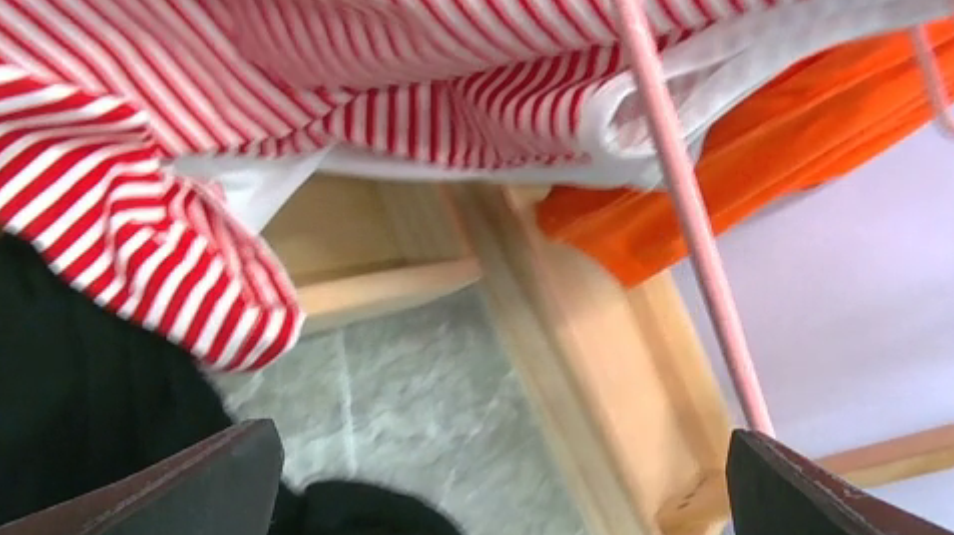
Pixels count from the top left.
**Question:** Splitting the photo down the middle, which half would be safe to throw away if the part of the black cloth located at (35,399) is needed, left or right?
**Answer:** right

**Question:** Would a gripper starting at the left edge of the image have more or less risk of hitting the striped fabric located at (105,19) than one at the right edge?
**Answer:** more

